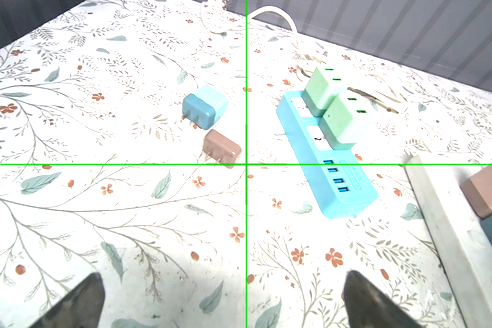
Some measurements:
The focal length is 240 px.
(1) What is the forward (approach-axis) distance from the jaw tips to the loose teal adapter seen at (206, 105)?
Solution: About 8.4 inches.
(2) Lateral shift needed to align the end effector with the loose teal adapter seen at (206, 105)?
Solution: 0.7 inches to the left.
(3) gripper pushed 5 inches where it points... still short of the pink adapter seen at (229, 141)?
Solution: Yes.
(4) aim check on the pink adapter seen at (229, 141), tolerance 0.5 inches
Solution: No.
